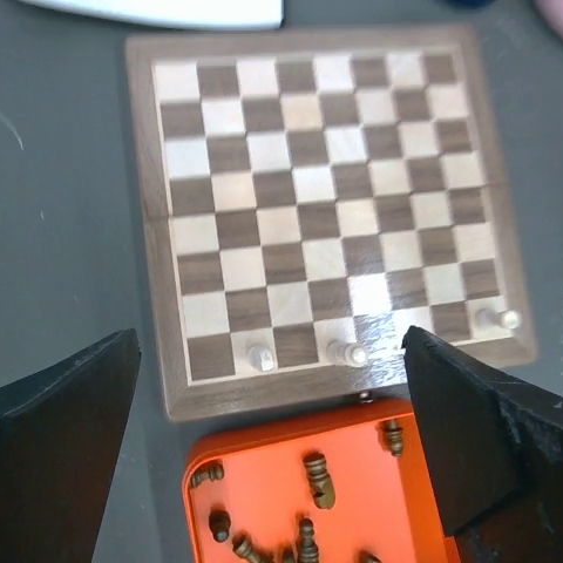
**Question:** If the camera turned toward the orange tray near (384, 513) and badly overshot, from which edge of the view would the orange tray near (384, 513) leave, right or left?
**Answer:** left

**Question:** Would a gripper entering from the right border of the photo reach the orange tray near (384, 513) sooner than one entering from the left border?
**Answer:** yes

